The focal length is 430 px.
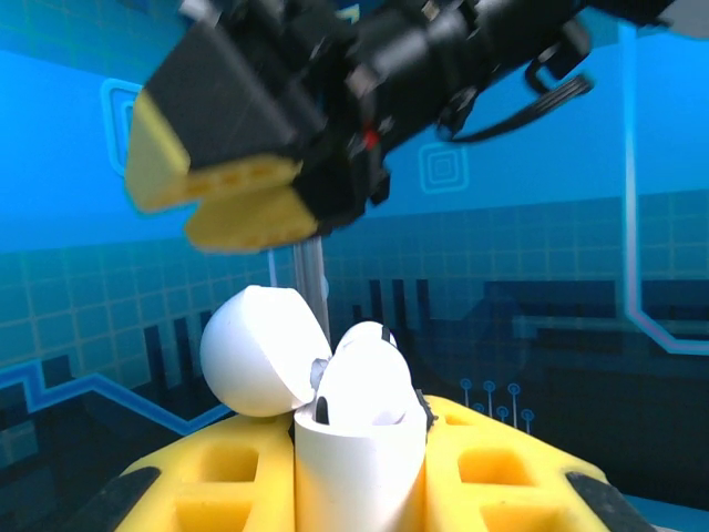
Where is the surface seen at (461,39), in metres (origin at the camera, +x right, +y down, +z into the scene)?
(0.043, -0.091, 0.173)

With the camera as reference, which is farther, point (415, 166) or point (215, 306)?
point (415, 166)

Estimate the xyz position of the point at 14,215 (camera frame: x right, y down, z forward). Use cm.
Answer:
(-32.6, -4.8, 41.0)

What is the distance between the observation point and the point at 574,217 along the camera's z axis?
0.58m

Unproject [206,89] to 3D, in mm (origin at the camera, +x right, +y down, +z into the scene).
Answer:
(-48, -57, 140)

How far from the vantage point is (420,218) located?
68.7 centimetres

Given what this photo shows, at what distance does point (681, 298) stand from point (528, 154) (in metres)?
0.27

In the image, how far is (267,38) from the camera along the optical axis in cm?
15.5

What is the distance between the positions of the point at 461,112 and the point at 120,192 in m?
0.45

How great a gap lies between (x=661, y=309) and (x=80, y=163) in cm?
71.6

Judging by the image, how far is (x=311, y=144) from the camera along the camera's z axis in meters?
0.14

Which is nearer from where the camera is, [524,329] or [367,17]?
[367,17]

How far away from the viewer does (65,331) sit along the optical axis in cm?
44.6

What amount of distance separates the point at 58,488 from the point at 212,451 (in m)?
0.50

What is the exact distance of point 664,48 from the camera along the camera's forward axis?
507mm

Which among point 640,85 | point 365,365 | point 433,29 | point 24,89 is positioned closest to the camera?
point 365,365

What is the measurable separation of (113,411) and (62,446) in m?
0.06

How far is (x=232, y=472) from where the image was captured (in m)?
0.07

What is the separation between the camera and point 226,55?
14.2cm

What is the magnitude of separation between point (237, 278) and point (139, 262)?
0.538 ft

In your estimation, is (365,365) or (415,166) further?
(415,166)

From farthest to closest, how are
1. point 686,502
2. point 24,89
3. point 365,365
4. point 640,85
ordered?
1. point 686,502
2. point 640,85
3. point 24,89
4. point 365,365

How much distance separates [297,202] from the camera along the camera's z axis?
0.21 meters
